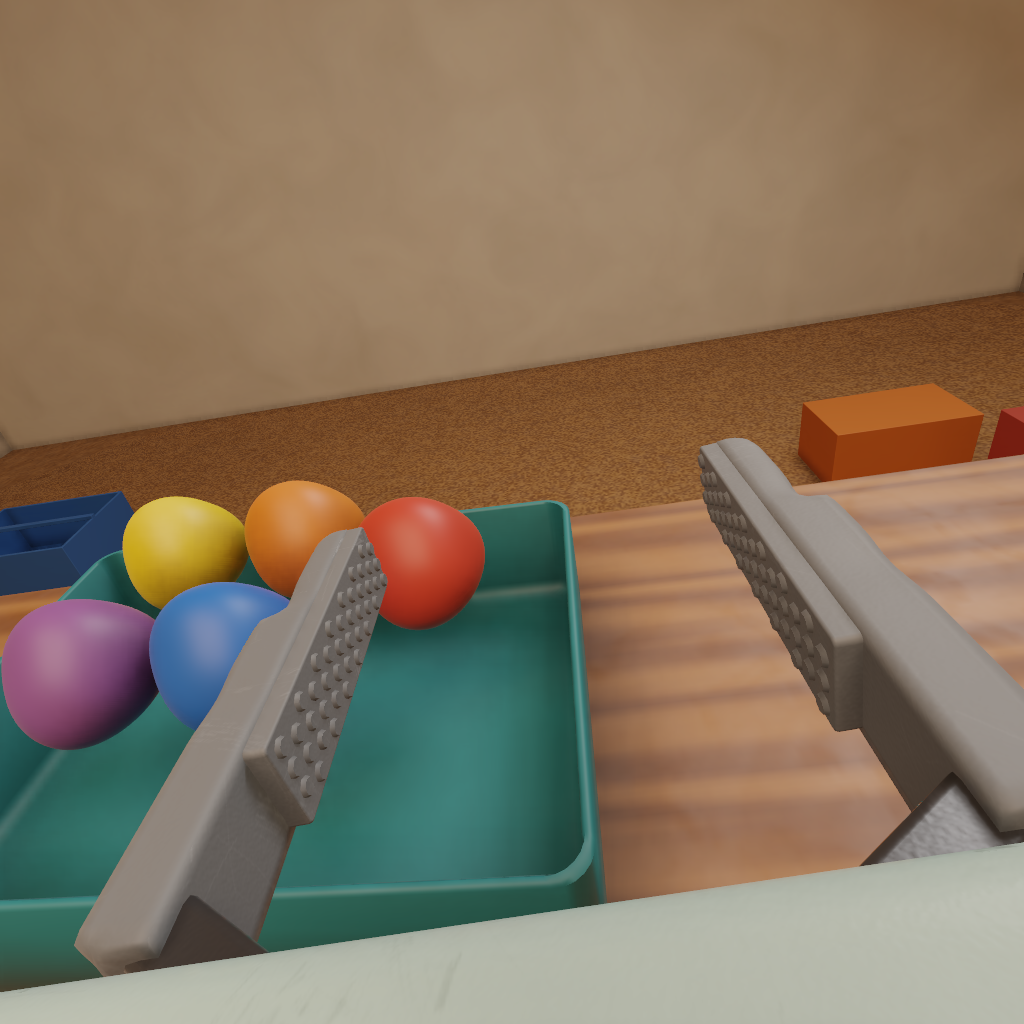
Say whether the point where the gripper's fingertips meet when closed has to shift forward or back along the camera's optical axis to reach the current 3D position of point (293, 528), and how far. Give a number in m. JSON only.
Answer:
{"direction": "forward", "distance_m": 0.077}

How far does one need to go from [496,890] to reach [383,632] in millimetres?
160

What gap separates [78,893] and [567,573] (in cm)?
19.1

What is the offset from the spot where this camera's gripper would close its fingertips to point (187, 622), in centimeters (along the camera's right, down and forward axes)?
(-9.2, 3.0, 3.1)

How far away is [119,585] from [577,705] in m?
0.239

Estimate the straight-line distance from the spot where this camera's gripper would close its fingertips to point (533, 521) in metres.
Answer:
0.135

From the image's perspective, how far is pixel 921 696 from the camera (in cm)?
6.1

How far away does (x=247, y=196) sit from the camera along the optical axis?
2483 millimetres

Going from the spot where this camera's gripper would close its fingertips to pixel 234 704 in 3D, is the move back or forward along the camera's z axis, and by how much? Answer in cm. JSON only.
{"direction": "back", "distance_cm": 4.5}

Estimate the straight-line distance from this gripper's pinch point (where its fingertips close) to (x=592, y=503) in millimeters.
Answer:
1685

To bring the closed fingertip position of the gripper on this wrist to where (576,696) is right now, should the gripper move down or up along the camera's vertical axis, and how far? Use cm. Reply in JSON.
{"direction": "down", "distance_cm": 5.2}

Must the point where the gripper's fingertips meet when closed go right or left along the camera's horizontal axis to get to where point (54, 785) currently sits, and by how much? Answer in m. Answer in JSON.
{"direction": "left", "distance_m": 0.182}

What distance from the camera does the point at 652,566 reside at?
11.62 inches

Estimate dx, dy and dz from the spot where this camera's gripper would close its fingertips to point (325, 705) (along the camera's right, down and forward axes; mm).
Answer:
(-34, 31, -37)

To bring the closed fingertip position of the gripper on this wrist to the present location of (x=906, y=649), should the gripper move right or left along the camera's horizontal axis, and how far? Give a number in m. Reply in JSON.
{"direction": "right", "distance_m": 0.038}

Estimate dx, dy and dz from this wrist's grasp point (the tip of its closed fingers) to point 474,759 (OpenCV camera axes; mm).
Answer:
(-18, 87, 82)

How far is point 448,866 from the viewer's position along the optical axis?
0.187 m

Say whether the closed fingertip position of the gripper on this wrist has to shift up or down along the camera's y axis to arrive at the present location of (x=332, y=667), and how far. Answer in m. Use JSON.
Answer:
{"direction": "down", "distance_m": 0.026}

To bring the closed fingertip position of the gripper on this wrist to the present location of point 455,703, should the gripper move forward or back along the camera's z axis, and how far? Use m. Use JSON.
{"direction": "forward", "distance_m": 0.105}

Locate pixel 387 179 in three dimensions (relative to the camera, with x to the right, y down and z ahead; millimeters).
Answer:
(-498, -1330, 2454)
